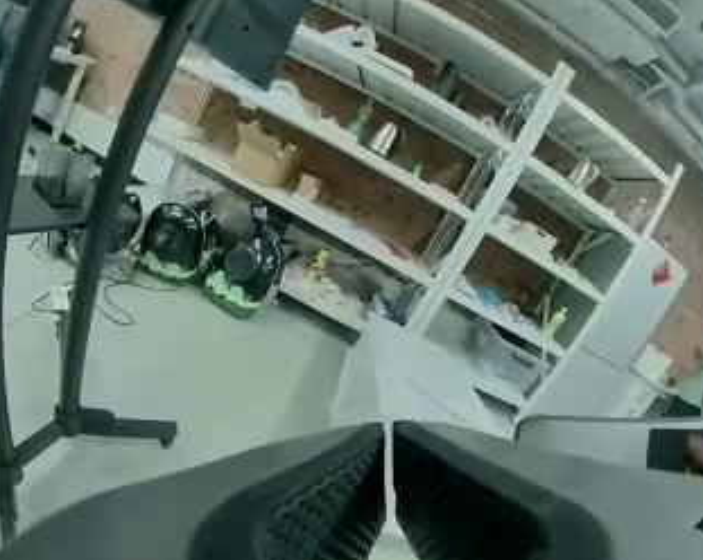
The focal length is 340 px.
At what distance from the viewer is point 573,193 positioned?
166.4 cm

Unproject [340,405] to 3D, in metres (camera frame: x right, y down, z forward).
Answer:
(-0.052, 0.526, 1.400)

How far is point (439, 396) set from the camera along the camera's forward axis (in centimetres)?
118.4

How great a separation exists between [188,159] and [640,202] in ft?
10.416

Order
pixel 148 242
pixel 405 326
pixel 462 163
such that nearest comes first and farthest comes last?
pixel 148 242, pixel 405 326, pixel 462 163

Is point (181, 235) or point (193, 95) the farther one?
point (193, 95)

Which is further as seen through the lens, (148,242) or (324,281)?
(324,281)

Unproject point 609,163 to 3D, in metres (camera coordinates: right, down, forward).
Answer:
(1.816, -0.823, 1.956)

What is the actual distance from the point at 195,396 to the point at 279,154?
121.1cm

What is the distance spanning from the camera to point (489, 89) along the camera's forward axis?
6.828 feet

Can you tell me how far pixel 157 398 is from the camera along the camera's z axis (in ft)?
3.447

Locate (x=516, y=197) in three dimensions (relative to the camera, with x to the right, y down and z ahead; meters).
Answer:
(1.208, -0.607, 2.297)

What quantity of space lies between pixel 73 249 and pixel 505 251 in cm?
260.6

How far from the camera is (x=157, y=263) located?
1.568 metres

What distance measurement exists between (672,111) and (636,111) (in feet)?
0.993

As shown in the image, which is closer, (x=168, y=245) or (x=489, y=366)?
(x=168, y=245)

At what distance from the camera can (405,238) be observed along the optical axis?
247.1 cm

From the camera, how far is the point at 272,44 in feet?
2.456

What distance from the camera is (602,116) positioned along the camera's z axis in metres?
2.076

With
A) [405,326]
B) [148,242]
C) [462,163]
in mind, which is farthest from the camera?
[462,163]

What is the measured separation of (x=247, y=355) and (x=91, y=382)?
66.5 cm

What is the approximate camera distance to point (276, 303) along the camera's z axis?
200.4 centimetres

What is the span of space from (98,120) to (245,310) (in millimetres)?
2207
